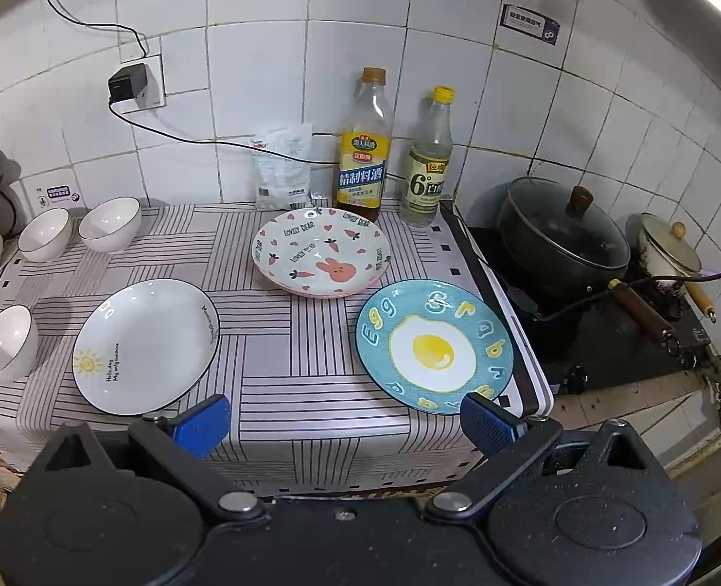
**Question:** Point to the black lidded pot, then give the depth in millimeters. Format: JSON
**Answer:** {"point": [563, 232], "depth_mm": 527}

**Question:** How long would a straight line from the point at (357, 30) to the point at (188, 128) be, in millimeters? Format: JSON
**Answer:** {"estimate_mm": 315}

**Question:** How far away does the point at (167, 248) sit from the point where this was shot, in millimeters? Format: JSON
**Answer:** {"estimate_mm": 527}

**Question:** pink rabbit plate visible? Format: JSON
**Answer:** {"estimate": true}

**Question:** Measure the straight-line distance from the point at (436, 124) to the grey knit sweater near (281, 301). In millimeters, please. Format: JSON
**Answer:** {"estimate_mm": null}

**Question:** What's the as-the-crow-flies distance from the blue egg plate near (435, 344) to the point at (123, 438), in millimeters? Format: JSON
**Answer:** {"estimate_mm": 405}

